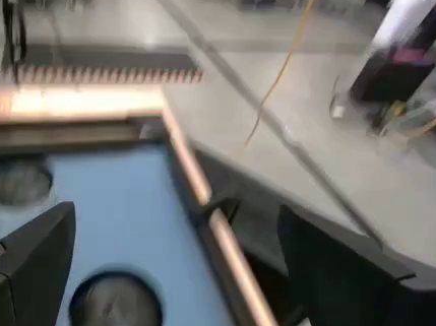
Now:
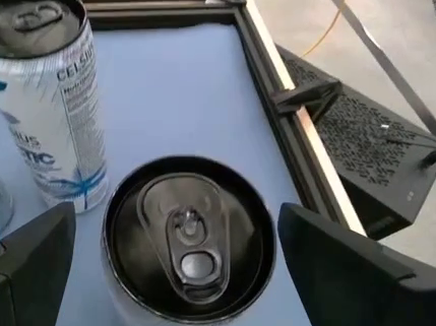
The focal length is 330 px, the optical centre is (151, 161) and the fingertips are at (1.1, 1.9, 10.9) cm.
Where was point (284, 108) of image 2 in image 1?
[202, 217]
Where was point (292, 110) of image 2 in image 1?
[208, 218]
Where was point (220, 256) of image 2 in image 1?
out of view
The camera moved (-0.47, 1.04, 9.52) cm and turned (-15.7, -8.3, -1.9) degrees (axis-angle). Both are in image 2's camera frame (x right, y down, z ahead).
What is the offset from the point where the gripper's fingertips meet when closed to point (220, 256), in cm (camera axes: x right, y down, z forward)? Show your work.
Same point in image 1: out of view, so can't triangulate
Depth ≈ 10.3 cm
Right of the camera = (x - centre x) · depth / focal length = (220 - 151) · 10.3 / 330 = 2.2 cm
Down from the camera = (y - centre y) · depth / focal length = (256 - 161) · 10.3 / 330 = 3.0 cm
From the fingertips = (right, down, depth) - fingertips = (2.2, 3.0, 10.3) - (1.1, 1.9, 10.9) = (1.1, 1.1, -0.6) cm
Would closing now pinch that exact spot? yes
